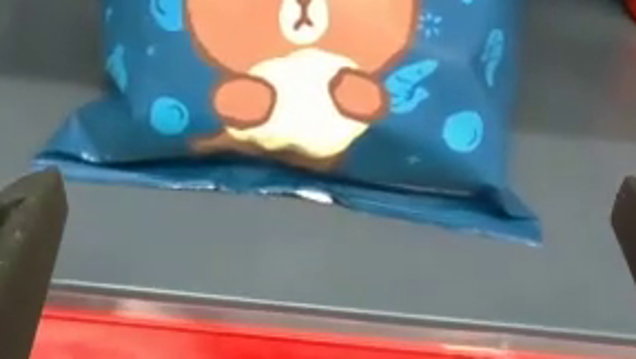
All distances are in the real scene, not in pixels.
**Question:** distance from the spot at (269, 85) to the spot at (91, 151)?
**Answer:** 82 mm

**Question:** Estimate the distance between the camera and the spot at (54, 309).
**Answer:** 259 mm

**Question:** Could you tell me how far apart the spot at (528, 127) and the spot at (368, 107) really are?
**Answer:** 137 mm

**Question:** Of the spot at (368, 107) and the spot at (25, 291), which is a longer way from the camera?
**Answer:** The spot at (368, 107)

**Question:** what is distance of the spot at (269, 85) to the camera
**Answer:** 274 mm

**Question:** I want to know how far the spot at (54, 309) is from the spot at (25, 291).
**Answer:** 167 mm

